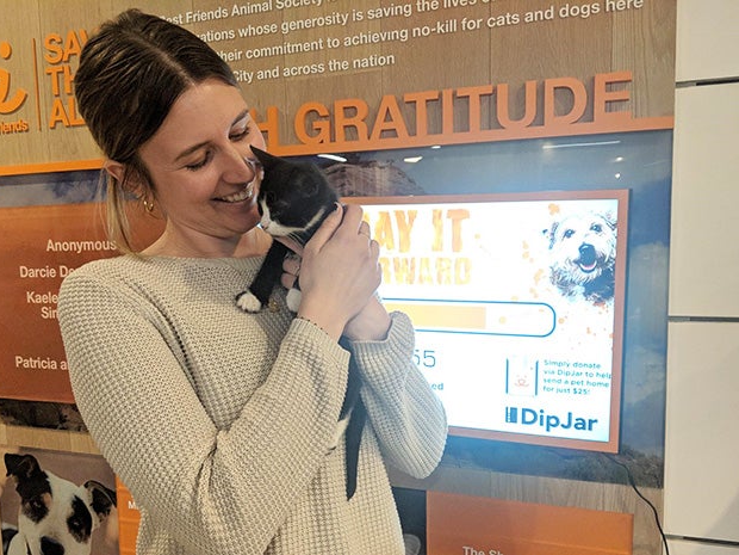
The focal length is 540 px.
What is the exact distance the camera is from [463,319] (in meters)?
1.18

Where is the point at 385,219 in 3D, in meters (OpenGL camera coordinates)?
(0.04, 0.14, -1.24)

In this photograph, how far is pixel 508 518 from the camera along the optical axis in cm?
122

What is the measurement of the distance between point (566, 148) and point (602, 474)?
688 mm

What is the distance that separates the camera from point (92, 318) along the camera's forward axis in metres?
0.59

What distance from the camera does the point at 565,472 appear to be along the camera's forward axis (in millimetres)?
1159

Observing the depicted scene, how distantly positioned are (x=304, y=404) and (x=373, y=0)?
0.99 m

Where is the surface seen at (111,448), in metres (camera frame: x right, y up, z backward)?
(-0.27, -0.18, -0.57)

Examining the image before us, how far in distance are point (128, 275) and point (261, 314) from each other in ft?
0.56

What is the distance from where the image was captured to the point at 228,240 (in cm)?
81

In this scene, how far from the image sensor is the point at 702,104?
1.02 m

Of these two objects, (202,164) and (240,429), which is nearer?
(240,429)

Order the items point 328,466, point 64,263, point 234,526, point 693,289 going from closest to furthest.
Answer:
point 234,526 < point 328,466 < point 693,289 < point 64,263

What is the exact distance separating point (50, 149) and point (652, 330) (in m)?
1.63

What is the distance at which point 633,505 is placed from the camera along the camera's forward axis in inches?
44.1

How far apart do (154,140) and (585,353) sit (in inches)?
35.3

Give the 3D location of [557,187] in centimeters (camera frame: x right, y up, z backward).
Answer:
(39, 19, -111)

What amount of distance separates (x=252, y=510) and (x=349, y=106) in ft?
3.13

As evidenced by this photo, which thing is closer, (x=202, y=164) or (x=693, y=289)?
(x=202, y=164)

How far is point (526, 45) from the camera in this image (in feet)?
3.64

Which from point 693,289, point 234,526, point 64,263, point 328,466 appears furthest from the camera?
point 64,263

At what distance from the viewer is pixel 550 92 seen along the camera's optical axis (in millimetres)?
1089
